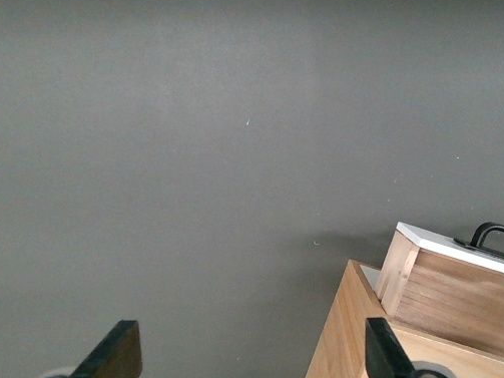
Measured in the wrist cam image, the black bar handle's vertical distance from the end effector's aim line is 0.7 cm up.
Only counting the approach direction, the black bar handle is forward of the fingertip plane by 25.3 cm.
The off-center distance of the black bar handle from the gripper centerline is 23.6 cm to the right.
